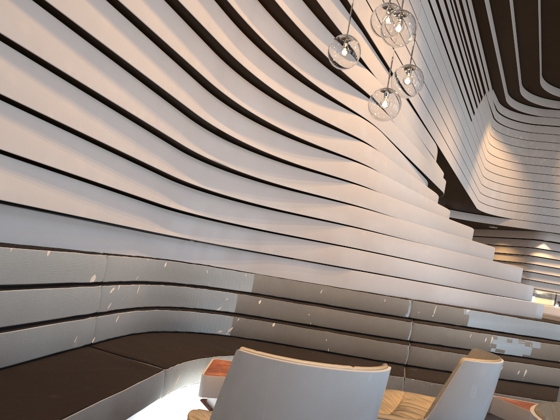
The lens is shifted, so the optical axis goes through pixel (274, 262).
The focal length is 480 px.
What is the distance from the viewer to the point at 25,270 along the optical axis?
209cm

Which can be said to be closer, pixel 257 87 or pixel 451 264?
pixel 257 87

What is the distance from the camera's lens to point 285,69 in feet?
10.9

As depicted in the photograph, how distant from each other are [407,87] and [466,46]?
5.72 metres

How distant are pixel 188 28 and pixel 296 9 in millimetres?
858

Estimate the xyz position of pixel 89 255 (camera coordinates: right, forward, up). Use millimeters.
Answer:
(-991, 2582, 35)

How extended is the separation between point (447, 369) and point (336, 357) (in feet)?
3.17

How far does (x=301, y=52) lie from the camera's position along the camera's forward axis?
3.30 metres

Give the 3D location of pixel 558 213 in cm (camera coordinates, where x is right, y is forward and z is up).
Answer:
(624, 1059, 107)

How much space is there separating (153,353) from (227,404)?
1.46 meters

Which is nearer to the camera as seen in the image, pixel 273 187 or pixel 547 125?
pixel 273 187

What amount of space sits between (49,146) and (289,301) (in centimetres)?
240

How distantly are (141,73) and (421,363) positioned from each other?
3026 millimetres

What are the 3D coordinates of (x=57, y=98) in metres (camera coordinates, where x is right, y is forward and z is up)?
(-0.87, 1.94, 0.66)

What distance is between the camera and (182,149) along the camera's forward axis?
3.05m

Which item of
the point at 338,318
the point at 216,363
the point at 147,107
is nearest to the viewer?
the point at 147,107

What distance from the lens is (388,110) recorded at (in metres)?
2.44

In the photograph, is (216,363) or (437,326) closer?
(216,363)

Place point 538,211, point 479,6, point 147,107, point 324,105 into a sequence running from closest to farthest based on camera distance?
1. point 147,107
2. point 324,105
3. point 479,6
4. point 538,211

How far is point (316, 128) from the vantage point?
3.74 meters

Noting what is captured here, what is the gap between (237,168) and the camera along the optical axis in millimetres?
3441

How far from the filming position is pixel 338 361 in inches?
143

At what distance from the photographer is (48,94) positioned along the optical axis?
1.89 m
